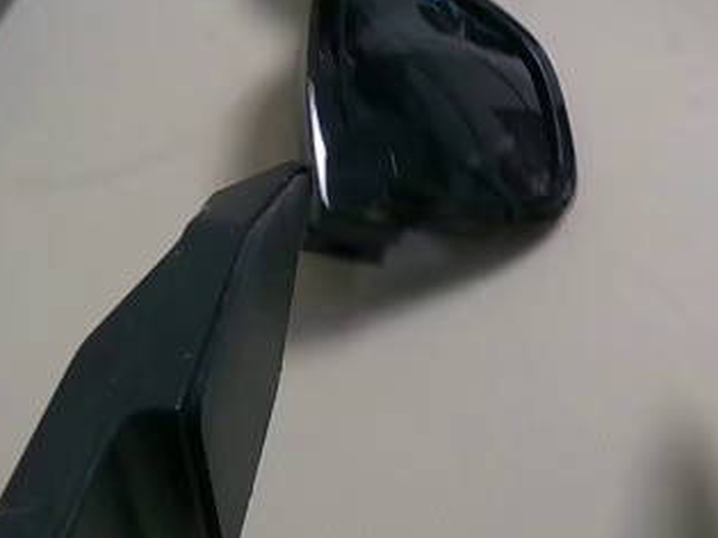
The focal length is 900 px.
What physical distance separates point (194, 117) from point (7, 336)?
52mm

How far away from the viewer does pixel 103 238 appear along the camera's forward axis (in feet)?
0.51

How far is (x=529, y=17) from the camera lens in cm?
19.6

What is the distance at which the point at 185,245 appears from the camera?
103 mm

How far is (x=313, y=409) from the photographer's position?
0.14 m

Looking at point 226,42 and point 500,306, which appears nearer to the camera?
point 500,306

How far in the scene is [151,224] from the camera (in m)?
0.16

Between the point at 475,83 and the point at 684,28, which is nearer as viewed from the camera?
the point at 475,83

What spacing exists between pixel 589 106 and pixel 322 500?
0.10 m

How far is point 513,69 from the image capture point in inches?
6.66

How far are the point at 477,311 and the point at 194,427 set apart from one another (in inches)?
2.92

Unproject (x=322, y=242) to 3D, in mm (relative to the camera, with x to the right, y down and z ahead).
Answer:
(-5, -4, 139)

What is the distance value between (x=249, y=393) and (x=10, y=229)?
2.88 inches

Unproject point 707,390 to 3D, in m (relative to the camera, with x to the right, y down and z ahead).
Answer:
(0.056, 0.020, 0.143)

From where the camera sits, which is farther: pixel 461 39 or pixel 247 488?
pixel 461 39

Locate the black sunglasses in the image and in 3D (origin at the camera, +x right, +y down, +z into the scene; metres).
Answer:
(415, 44), at (0.010, -0.041, 0.160)

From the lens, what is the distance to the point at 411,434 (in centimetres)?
13.8

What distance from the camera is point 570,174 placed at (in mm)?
163
